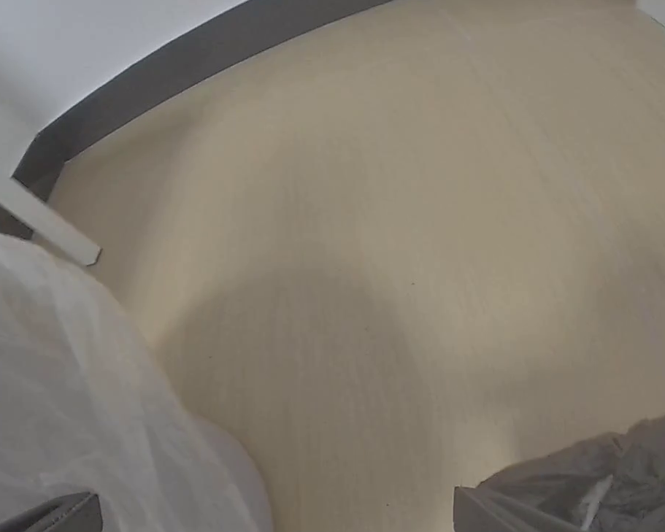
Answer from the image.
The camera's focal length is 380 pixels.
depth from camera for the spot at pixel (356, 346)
about 28.1 centimeters
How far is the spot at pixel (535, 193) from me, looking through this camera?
about 30.4 centimeters
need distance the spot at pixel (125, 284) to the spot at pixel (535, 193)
about 43.9 centimeters
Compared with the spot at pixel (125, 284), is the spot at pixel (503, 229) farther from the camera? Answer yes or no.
no
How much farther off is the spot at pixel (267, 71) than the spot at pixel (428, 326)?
about 30.7 centimeters
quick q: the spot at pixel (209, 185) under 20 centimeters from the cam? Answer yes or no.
no
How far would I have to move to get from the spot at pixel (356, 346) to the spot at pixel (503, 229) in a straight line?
about 14.9 centimeters
